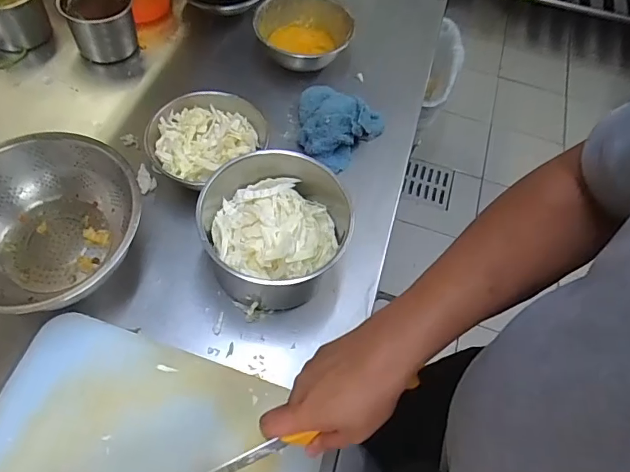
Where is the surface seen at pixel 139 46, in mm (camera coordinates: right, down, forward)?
(-328, -352, 789)

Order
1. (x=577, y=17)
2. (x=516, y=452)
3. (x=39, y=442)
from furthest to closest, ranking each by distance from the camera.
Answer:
(x=577, y=17) > (x=39, y=442) > (x=516, y=452)

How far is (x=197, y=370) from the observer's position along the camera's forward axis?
0.492 m

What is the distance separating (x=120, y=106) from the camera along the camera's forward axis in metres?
0.703

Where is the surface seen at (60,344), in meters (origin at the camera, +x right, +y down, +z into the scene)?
(-0.289, 0.123, 0.480)

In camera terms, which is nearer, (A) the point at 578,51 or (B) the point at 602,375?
(B) the point at 602,375

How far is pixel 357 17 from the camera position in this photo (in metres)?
1.134

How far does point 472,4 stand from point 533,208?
2254 mm

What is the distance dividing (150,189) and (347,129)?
30.7 centimetres

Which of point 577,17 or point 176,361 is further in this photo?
point 577,17

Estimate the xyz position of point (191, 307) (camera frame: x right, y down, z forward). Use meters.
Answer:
(-0.158, 0.091, 0.553)

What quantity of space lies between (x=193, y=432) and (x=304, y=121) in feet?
1.580

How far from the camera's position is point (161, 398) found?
47.6 centimetres

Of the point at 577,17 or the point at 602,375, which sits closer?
the point at 602,375

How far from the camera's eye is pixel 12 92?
71.1 cm

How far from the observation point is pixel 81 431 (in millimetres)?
444

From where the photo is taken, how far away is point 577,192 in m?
0.375

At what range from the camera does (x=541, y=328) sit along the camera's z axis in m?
0.315

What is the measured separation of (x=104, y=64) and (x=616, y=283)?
803 millimetres

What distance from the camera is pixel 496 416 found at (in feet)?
1.049

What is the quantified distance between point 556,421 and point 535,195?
0.198 m

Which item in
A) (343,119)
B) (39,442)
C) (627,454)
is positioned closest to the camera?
(627,454)
